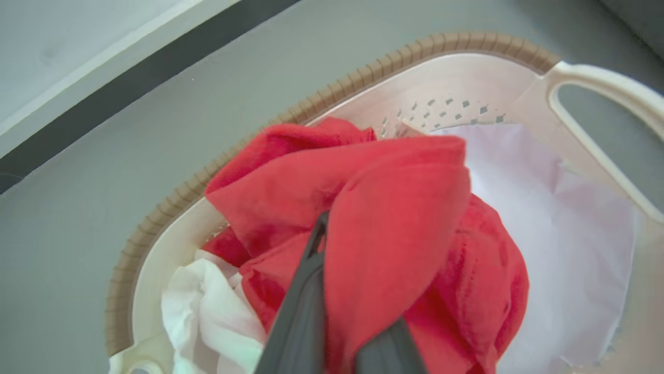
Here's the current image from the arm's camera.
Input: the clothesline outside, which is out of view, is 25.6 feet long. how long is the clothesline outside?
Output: the clothesline is 25.6 feet long.
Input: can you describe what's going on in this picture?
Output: a dark gripper is reaching over a pale basket with a tan ribbed rim, sitting on a grey surface. there's bunched red cloth at the gripper, with white fabric on one side and something pale and lilac-white on the other.
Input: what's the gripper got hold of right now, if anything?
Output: it looks like it's gripping a piece of red fabric.
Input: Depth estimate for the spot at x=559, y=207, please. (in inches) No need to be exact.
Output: 7
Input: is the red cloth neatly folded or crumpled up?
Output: it's crumpled and bunched up.
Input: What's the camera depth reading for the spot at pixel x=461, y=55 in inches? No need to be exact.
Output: 6
